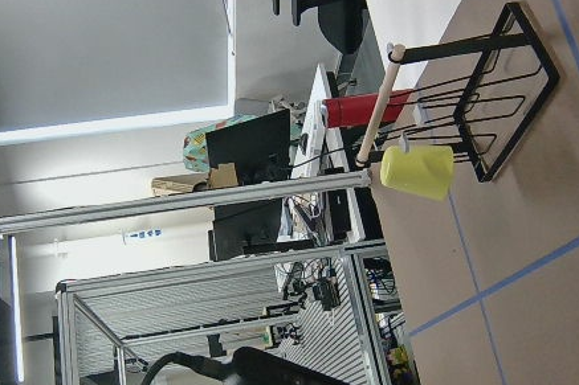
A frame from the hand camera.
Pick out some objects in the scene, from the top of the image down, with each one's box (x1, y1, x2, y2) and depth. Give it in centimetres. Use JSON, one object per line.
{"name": "black metal rack", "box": [376, 1, 560, 183], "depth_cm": 88.4}
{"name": "black computer monitor", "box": [207, 110, 290, 185], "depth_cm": 228.9}
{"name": "yellow cup", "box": [380, 144, 454, 200], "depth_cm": 82.2}

